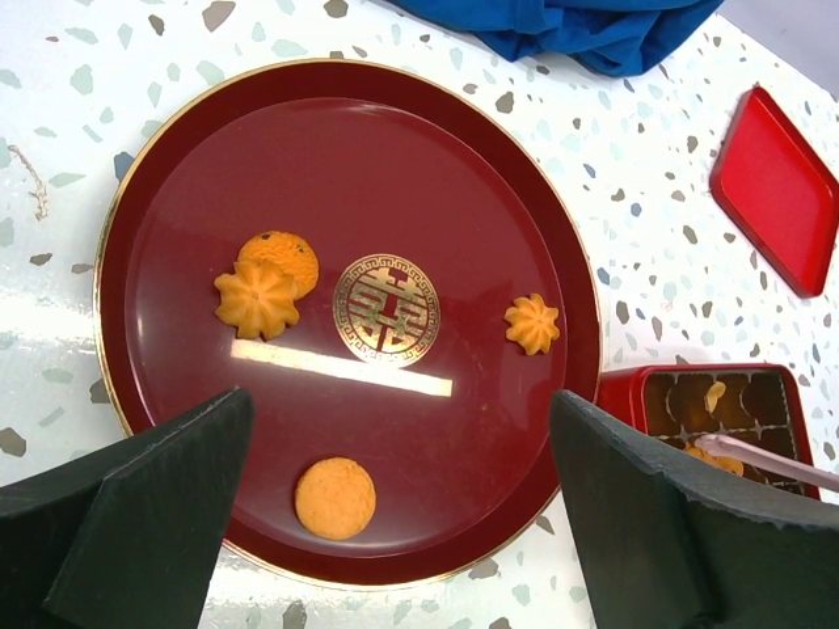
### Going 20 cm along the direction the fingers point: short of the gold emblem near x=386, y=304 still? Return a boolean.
False

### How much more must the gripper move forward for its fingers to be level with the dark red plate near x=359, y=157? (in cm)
Around 21.1 cm

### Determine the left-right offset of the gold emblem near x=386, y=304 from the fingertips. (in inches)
Left: 0.6 in

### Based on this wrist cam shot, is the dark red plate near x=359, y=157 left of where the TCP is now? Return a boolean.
True

